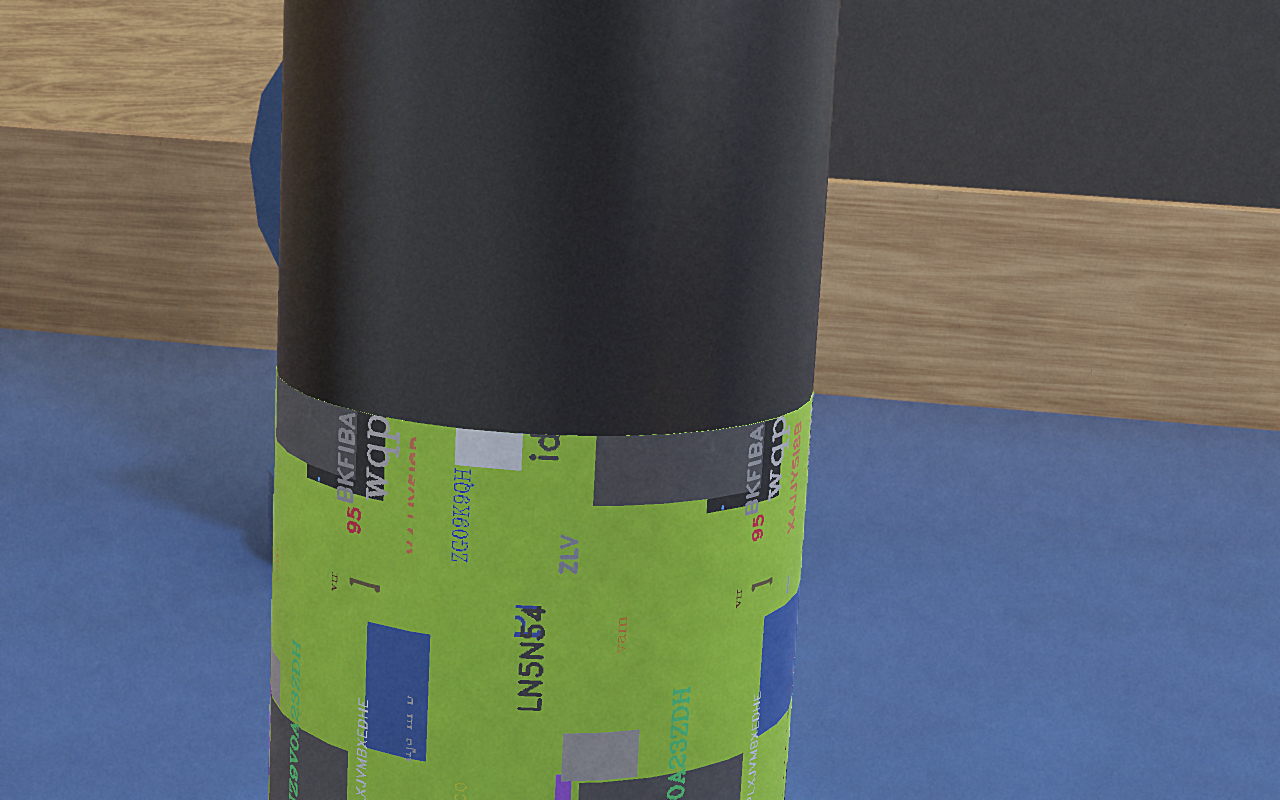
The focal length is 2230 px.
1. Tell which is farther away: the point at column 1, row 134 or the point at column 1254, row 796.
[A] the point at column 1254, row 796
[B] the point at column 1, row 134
B
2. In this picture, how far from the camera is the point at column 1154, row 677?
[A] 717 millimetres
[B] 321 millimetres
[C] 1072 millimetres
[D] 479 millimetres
A
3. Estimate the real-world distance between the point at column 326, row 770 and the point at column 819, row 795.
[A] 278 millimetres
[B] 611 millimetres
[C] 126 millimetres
A
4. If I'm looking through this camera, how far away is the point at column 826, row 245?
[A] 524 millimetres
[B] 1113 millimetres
B
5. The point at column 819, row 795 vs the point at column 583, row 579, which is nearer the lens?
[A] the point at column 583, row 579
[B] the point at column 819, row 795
A
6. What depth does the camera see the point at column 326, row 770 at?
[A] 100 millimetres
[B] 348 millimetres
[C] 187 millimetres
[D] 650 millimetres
B
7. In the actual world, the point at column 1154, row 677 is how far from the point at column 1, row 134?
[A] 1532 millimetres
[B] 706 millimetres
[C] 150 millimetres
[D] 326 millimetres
B
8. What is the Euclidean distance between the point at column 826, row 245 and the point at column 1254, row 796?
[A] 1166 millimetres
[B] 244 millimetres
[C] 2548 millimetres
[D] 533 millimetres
D
